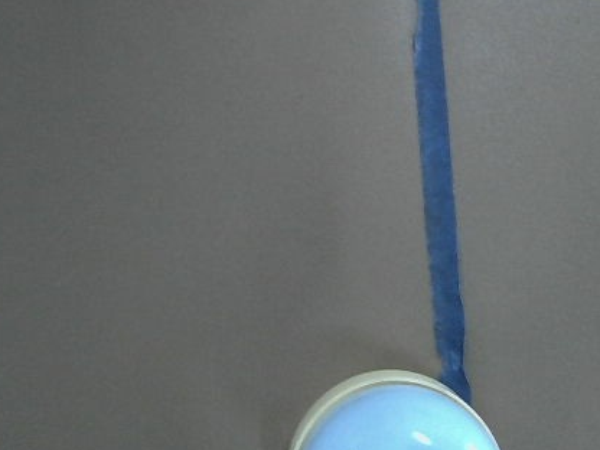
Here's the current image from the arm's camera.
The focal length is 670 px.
Report the depth value at point (215,431).
[a] 9.6cm [b] 20.6cm
Answer: [b] 20.6cm
For this image, is point (276,120) less than 30cm away from the camera?
[a] No [b] Yes
Answer: [b] Yes
Please give distance of point (248,318) from point (80,85).
[a] 5.3cm [b] 9.2cm
Answer: [b] 9.2cm
Guess how far point (310,23) is from the lens.
[a] 21.7cm [b] 33.7cm [c] 81.4cm [d] 52.4cm
Answer: [a] 21.7cm
